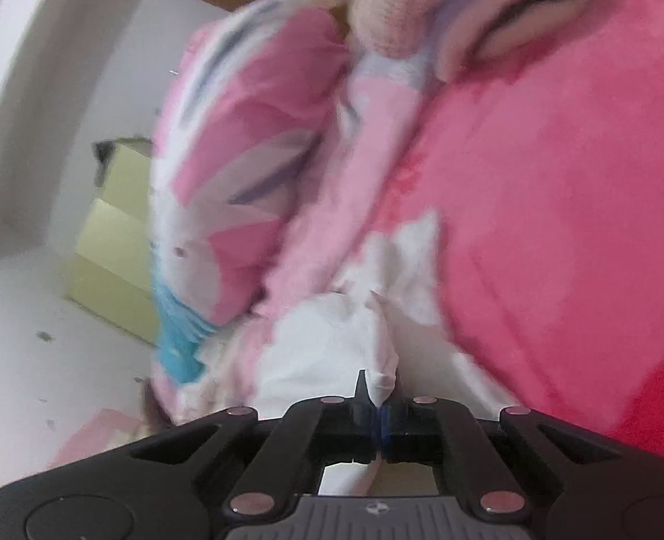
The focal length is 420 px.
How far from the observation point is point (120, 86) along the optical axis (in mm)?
2427

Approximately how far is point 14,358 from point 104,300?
723 mm

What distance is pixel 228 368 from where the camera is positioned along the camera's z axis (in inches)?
30.47

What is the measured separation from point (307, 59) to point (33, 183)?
2.928m

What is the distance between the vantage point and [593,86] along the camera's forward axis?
17.1 centimetres

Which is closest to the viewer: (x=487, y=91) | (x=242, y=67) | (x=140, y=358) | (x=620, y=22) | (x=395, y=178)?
(x=620, y=22)

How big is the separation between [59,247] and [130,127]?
1.052 metres

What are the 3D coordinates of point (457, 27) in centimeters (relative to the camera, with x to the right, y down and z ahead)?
(10.0, -20.4, 30.7)

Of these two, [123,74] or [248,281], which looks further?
[123,74]

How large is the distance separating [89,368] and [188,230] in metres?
1.696

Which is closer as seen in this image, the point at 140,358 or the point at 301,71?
the point at 301,71

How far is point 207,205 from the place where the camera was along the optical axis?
74.6 centimetres

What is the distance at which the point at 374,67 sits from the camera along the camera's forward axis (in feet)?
2.007

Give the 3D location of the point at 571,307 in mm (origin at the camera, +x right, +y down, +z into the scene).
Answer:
(83, 13, 131)

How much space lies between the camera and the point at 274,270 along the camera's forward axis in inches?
32.03

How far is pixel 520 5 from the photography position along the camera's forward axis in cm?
23.7

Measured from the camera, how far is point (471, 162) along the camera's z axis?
305mm

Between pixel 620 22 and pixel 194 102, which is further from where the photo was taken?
pixel 194 102

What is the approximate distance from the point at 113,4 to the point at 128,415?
8.519 feet

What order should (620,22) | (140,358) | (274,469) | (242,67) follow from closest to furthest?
1. (274,469)
2. (620,22)
3. (242,67)
4. (140,358)

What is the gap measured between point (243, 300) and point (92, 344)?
1.779 m

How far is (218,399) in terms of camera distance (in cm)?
84.1

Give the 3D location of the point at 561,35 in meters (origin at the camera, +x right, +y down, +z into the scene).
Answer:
(0.155, -0.166, 0.235)
